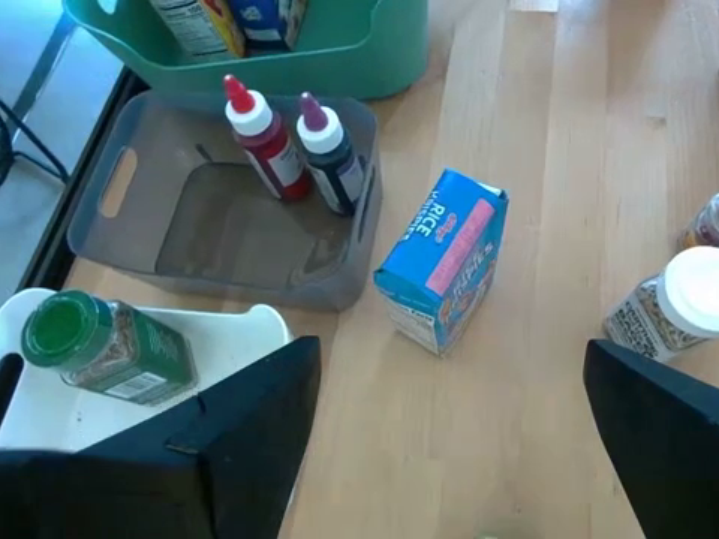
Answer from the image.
(1) Relative to the camera, is the blue carton at (441, 258) nearer than the green-capped jar at (111, 343)?
Solution: Yes.
(2) How far back from the lens is the surface at (168, 369), in metres?
Solution: I'd say 0.332 metres.
(3) farther from camera: the surface at (285, 310) or the surface at (480, 475)?
Solution: The surface at (285, 310) is further away.
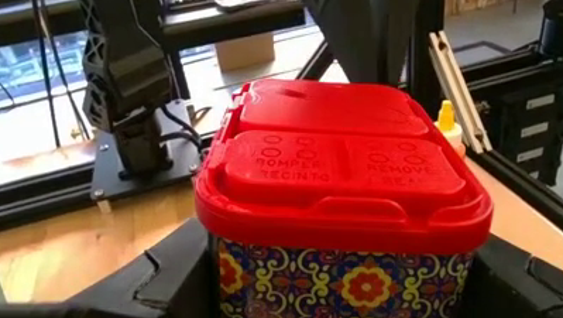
(4) Relative to the camera, is the surface at (390, 159) nearer than the surface at (143, 192)?
Solution: Yes.
(5) How far back from the lens is the red lid at (343, 181), in metres?
Solution: I'd say 0.070 metres.
(6) farther from camera: the surface at (311, 10) or the surface at (147, 129)?
Solution: The surface at (147, 129) is further away.
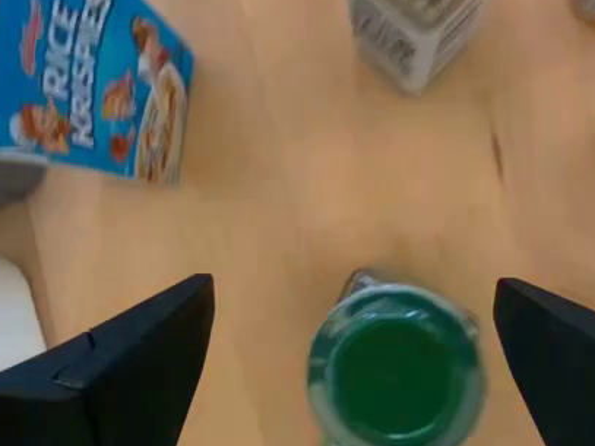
(7) Relative to the camera, is the desk at (277, 195) nearer than the white-lidded jar at (414, 6)?
Solution: No.
(8) How far back from the lens is the blue cereal box at (28, 54), in metres?
Solution: I'd say 0.136 metres.
(9) farther from camera: the surface at (462, 27) or the surface at (585, 139)?
Solution: The surface at (585, 139) is further away.
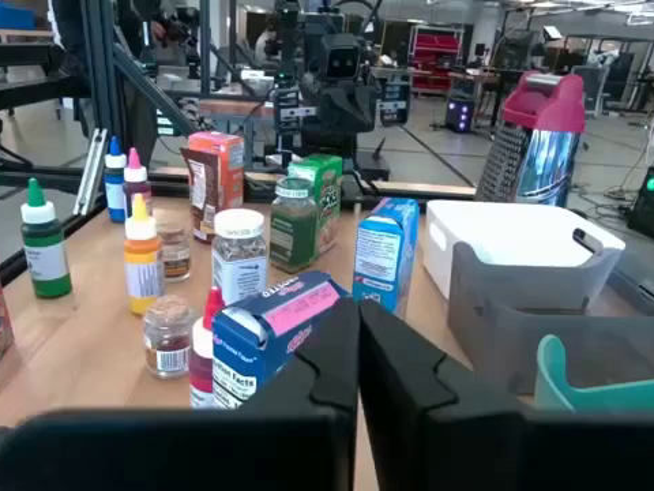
(10) Relative to the camera, is the surface at (568, 113) nearer than the yellow bottle at (141, 253)?
Solution: No.
(11) How far back from the lens is the surface at (194, 340), in metres?
Solution: I'd say 0.264 metres.
(12) farther from camera: the surface at (117, 124) or the surface at (620, 213)?
Solution: The surface at (620, 213) is further away.
